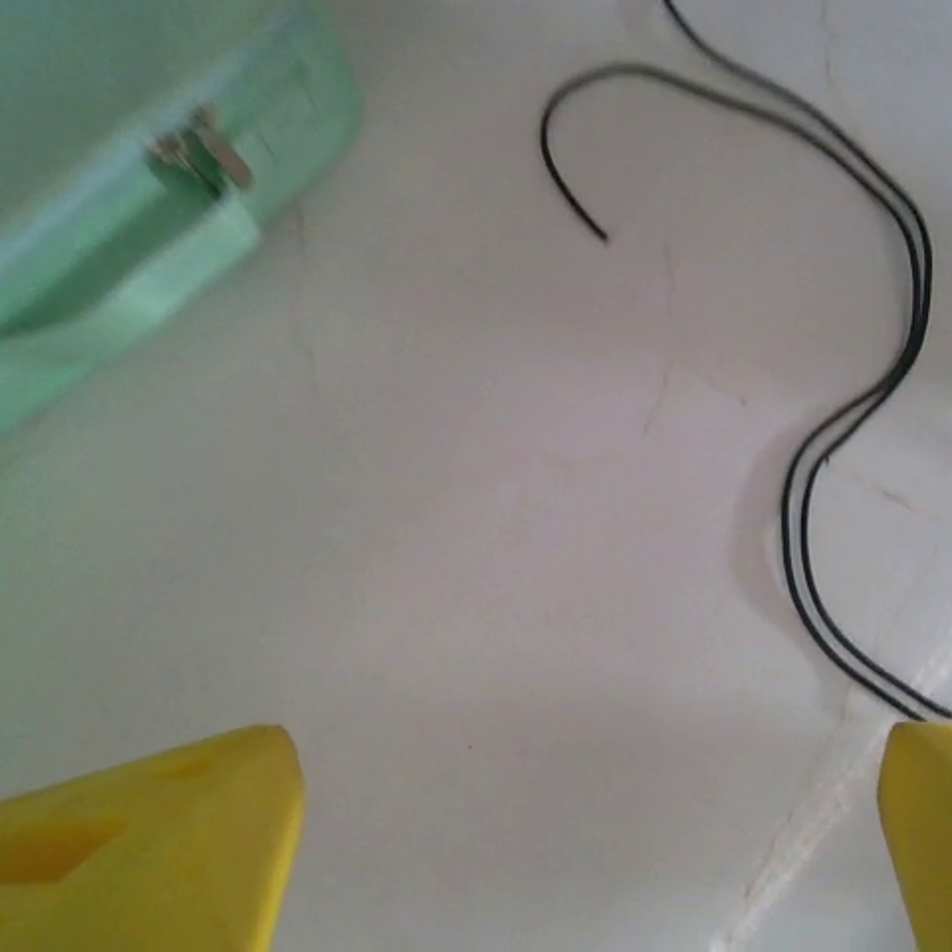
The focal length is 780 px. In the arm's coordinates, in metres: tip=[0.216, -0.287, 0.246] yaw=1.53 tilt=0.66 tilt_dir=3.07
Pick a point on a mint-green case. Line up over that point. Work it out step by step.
Mint-green case: pixel (127, 137)
Spot straight below the gripper: (577, 680)
Offset right in the picture ≈ -0.150 m
Offset up in the picture ≈ 0.183 m
Picture right, in the arm's axes = (cos(yaw), sin(yaw)) = (cos(1.53), sin(1.53)) = (0.041, 0.999)
Picture up, in the arm's axes = (-sin(yaw), cos(yaw)) = (-0.999, 0.041)
Move = offset right × picture right + offset up × picture up = -0.150 × (0.041, 0.999) + 0.183 × (-0.999, 0.041) = (-0.189, -0.142) m
Target = tip + move = (0.216, -0.287) + (-0.189, -0.142) = (0.027, -0.429) m
Distance to move = √((-0.189)² + (-0.142)²) = 0.236 m
Already lined up (within 0.02 m)? 0.236 ≥ 0.02, so no
